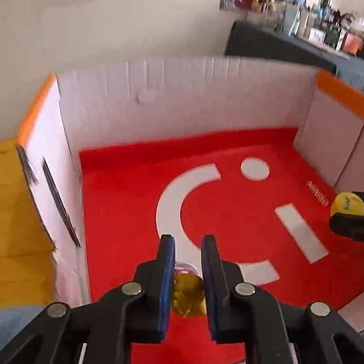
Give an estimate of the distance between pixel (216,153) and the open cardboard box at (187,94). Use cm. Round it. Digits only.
7

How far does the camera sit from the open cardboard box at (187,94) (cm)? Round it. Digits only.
24

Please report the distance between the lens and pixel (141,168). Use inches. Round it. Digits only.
10

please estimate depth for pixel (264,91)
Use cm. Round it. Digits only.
26

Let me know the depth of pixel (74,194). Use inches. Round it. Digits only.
8

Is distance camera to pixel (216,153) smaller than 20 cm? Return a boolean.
False

